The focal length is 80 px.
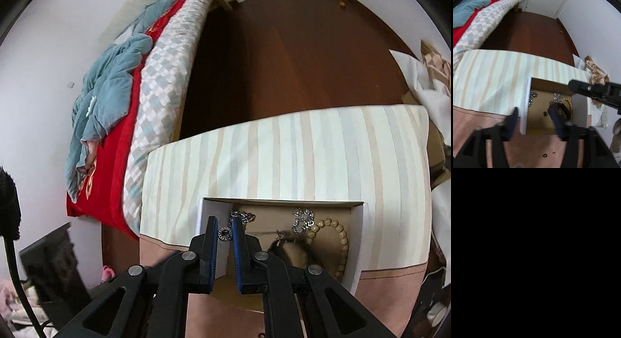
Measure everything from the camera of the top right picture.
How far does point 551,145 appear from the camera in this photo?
0.628ft

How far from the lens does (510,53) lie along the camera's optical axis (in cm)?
25.7

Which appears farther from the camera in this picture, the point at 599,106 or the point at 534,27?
the point at 534,27

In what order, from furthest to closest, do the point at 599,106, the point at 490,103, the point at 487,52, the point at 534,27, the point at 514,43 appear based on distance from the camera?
the point at 534,27
the point at 514,43
the point at 599,106
the point at 487,52
the point at 490,103

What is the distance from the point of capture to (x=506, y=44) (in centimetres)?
80.9

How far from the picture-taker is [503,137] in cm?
6.0

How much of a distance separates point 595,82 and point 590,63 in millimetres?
219

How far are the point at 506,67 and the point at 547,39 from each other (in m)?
1.09

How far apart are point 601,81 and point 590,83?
0.443 ft

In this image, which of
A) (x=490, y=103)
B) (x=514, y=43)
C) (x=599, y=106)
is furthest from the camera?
(x=514, y=43)

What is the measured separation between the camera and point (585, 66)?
754mm

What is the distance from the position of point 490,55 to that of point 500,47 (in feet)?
2.22

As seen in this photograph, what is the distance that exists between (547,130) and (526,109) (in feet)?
0.32

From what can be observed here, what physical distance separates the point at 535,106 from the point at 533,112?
2.1 centimetres

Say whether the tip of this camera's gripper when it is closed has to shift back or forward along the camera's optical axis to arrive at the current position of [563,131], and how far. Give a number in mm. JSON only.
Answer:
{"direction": "back", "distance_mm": 57}

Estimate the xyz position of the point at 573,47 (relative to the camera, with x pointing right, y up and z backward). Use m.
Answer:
(0.626, 0.641, -1.172)

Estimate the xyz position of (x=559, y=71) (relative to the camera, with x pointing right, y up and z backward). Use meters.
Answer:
(0.088, 0.050, -0.297)

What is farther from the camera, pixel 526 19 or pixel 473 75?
pixel 526 19

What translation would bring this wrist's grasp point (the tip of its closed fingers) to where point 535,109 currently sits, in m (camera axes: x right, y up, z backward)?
(0.001, -0.032, -0.089)

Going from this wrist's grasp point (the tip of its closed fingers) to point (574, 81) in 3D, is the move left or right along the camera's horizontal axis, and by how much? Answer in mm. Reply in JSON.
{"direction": "right", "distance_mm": 67}

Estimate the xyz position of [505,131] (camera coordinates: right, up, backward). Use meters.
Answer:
(-0.033, -0.050, -0.067)

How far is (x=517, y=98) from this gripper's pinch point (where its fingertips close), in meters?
0.10

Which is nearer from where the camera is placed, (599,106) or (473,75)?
(473,75)

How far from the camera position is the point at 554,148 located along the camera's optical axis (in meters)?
0.19

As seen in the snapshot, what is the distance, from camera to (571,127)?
6.9 centimetres

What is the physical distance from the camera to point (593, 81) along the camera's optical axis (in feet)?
2.31

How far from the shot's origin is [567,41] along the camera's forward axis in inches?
49.48
